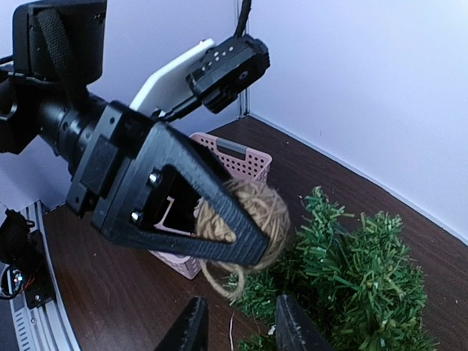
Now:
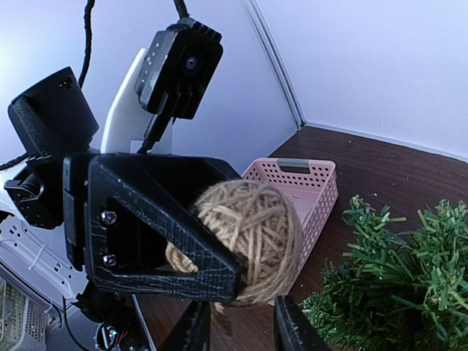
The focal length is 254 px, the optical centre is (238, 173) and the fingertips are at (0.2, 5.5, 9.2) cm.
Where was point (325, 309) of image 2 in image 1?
[261, 282]
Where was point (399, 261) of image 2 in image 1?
[341, 249]
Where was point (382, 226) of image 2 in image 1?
[336, 216]
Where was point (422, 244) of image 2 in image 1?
[358, 241]
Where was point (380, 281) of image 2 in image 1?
[320, 264]
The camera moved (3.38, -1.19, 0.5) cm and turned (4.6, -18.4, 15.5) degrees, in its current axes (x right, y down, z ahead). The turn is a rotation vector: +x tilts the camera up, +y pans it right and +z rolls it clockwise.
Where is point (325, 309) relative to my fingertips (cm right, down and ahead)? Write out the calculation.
Match in image 1: (261, 282)
Lens distortion: too large to triangulate
Depth ≈ 14.6 cm
Right of the camera ≈ 5.8 cm
Down from the camera ≈ 9.1 cm
Offset = (right, down, depth) - fingertips = (5.8, 9.1, 14.6) - (0.2, 5.5, 9.2) = (5.6, 3.6, 5.4) cm
If I closed now, would that point be between the fingertips? no
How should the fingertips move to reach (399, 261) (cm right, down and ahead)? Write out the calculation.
Match in image 1: (341, 249)
Lens distortion: too large to triangulate
Depth ≈ 10.7 cm
Right of the camera ≈ 8.4 cm
Down from the camera ≈ 4.6 cm
Offset = (right, down, depth) - fingertips = (8.4, 4.6, 10.7) - (0.2, 5.5, 9.2) = (8.2, -0.9, 1.5) cm
If I closed now, would that point be between the fingertips? no
